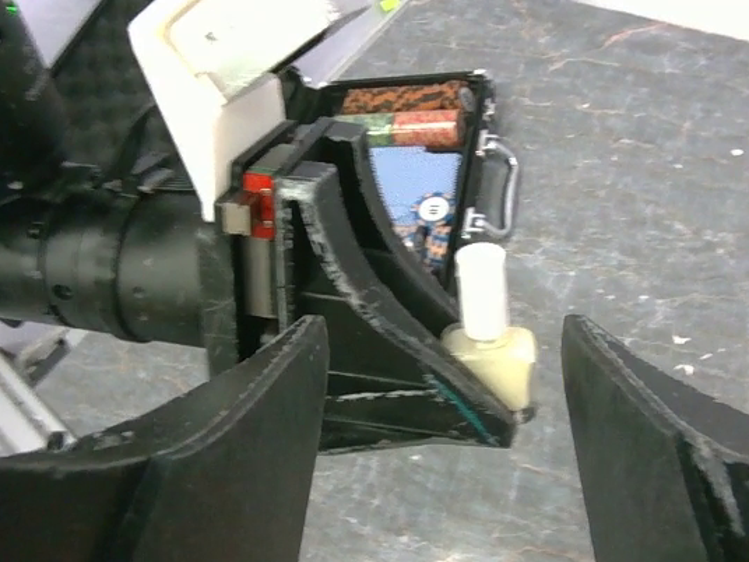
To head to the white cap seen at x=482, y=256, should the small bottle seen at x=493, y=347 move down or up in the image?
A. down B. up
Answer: B
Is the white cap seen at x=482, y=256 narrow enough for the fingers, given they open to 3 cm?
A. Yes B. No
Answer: A
